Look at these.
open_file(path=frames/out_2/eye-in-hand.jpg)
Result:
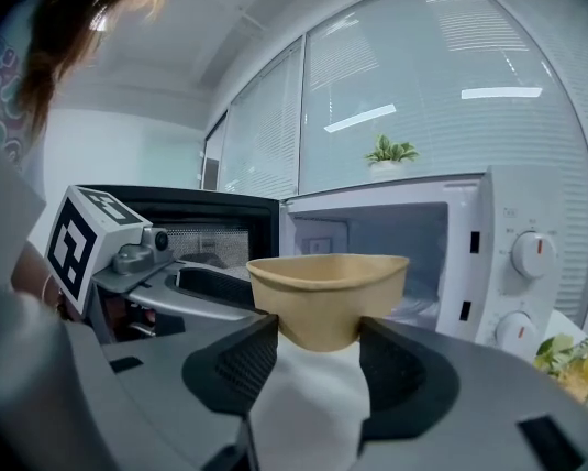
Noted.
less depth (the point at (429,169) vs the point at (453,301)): The point at (453,301)
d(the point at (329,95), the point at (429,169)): 22.4 inches
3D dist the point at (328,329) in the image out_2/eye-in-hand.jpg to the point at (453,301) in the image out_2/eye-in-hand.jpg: 6.5 inches
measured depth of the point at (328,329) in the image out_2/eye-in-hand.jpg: 3.5 inches
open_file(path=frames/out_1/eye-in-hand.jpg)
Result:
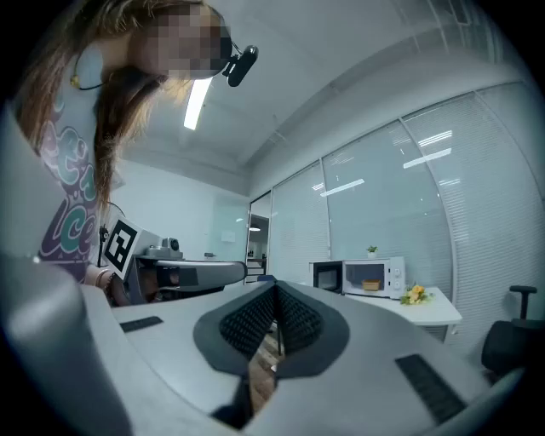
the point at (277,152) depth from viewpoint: 101.2 inches
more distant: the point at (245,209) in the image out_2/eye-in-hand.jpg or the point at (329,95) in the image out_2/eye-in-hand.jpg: The point at (329,95) in the image out_2/eye-in-hand.jpg
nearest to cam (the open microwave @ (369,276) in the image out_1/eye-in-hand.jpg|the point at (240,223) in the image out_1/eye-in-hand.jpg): The open microwave @ (369,276) in the image out_1/eye-in-hand.jpg
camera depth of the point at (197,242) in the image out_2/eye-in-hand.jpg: 10.1 inches
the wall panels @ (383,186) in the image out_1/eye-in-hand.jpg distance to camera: 37.1 inches
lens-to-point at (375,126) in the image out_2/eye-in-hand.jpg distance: 18.7 inches
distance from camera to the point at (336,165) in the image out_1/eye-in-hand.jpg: 55.3 inches
